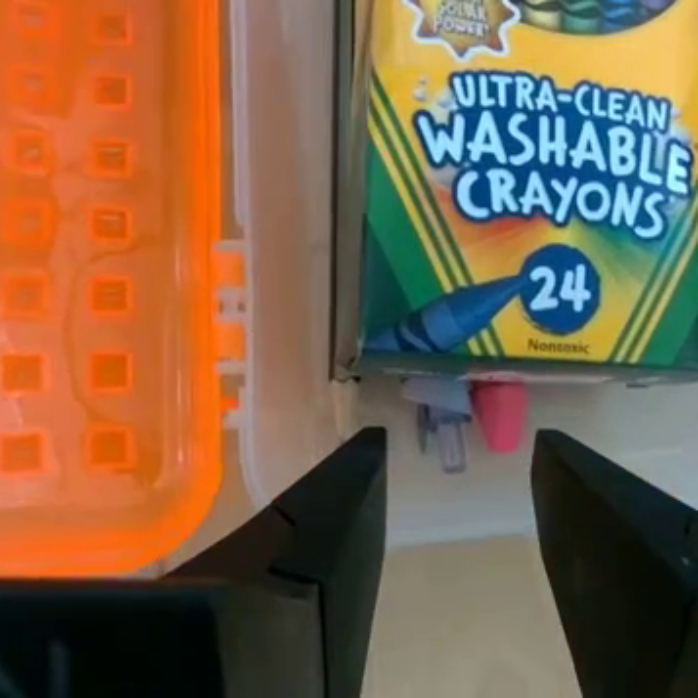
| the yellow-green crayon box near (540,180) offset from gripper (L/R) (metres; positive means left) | -0.015 |
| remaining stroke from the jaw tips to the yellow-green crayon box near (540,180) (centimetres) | 2.2 |
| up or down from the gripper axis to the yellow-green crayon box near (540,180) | up |
